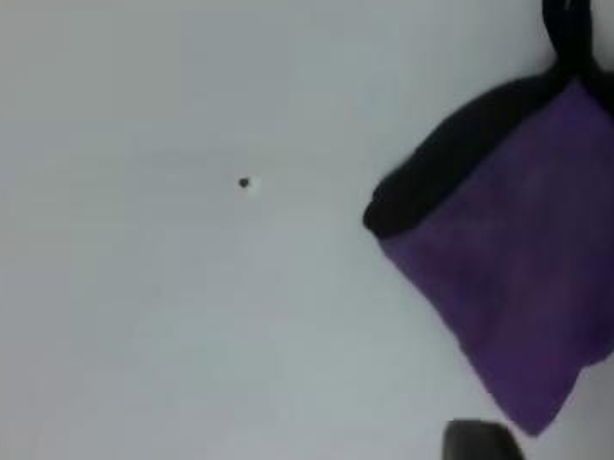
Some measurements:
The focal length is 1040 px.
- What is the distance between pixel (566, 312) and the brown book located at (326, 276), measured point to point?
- The camera can't see the brown book from here.
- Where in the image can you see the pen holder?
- I don't see the pen holder anywhere in the frame.
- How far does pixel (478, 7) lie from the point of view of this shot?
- Approx. 37.0 cm.
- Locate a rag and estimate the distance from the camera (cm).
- (553, 238), 38.1 cm
